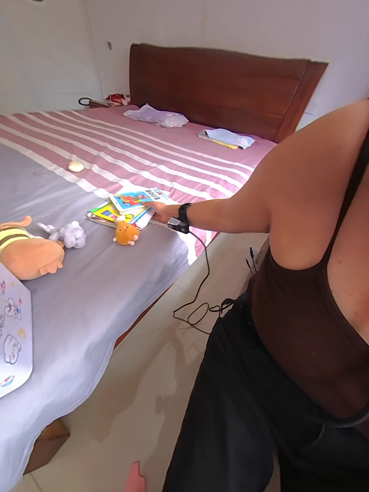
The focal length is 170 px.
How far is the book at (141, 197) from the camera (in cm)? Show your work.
Edge pixels: (113, 205), (167, 195)
Real span ~ 22.8 cm
Apparent span = sqrt((167 - 113)**2 + (205 - 195)**2) = 55 px
Distance from the camera = focal length * real span / apparent span = 170 * 22.8 / 55 = 70.5 cm
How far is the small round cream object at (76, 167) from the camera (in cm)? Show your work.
Edge pixels: (67, 167), (84, 167)
Real span ~ 8.2 cm
Apparent span = 84 - 67 = 17 px
Distance from the camera = focal length * real span / apparent span = 170 * 8.2 / 17 = 82.0 cm
